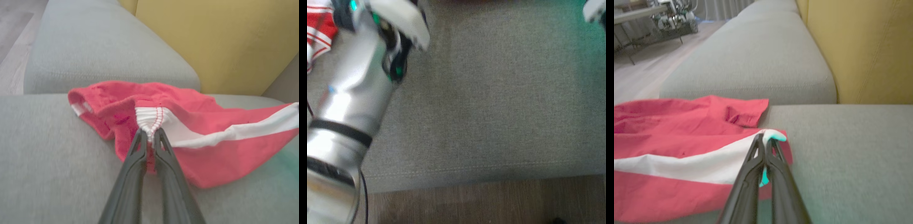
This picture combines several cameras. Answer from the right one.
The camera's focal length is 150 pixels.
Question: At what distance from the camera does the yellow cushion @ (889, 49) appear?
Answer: Approx. 272 mm

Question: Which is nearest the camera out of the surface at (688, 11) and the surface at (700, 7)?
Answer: The surface at (688, 11)

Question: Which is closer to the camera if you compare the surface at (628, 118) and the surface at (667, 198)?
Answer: The surface at (667, 198)

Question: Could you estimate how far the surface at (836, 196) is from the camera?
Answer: Approx. 158 mm

